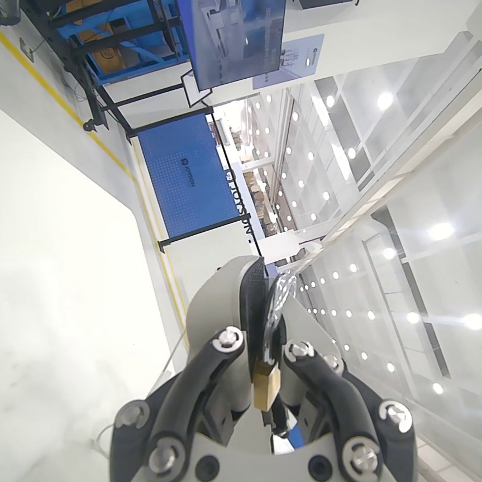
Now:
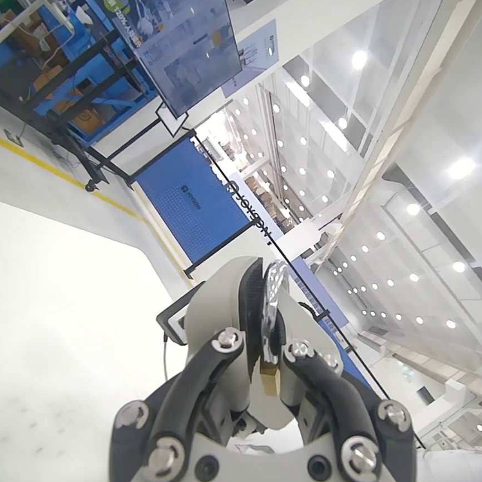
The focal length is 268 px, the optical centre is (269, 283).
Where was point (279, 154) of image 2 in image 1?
[284, 160]
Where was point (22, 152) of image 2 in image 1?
[30, 67]
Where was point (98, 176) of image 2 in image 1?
[99, 118]
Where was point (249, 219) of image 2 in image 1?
[239, 212]
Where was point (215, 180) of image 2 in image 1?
[217, 162]
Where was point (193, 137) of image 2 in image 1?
[209, 114]
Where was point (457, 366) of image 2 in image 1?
hidden
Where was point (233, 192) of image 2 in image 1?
[230, 180]
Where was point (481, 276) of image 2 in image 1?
[429, 332]
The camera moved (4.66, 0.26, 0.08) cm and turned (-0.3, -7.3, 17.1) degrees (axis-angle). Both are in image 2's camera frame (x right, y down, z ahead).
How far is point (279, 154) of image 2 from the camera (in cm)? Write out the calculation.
In image 1: (284, 160)
Lens distortion: small
With the camera's turn undone = (284, 160) rotated by (0.3, 7.3, -17.1) degrees = (281, 153)
Shift in x = 281 - 279 = 2 px, too small to triangulate
Depth: about 661.2 cm
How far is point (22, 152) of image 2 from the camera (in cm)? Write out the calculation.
In image 1: (30, 67)
Lens distortion: too large to triangulate
Depth: about 172.7 cm
